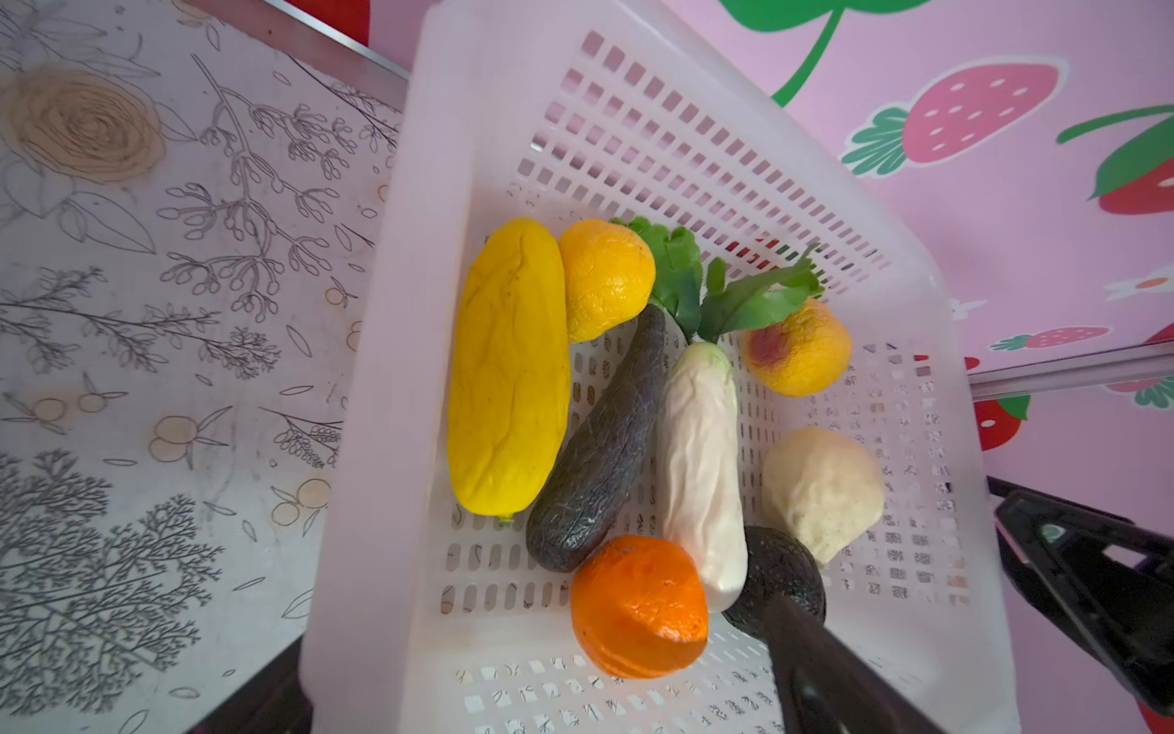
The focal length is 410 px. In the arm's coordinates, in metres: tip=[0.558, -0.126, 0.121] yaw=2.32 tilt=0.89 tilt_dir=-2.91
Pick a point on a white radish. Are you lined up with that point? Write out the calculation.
White radish: at (699, 470)
Spot straight below the gripper: (451, 575)
Error right in the image ≈ 0.103 m
Error up in the image ≈ 0.041 m
Image right, in the arm's axes = (cos(yaw), sin(yaw)) = (cos(2.32), sin(2.32)) = (-0.681, 0.732)
Image up, in the arm's axes = (-sin(yaw), cos(yaw)) = (-0.732, -0.681)
Move = error right × image right + error up × image up = 0.103 × (-0.681, 0.732) + 0.041 × (-0.732, -0.681) = (-0.100, 0.047) m
Goal = tip + move = (0.558, -0.126) + (-0.100, 0.047) = (0.458, -0.079) m
Length of the move = √((-0.100)² + 0.047²) = 0.110 m
Lined up (within 0.02 m)? 0.110 ≥ 0.02, so no
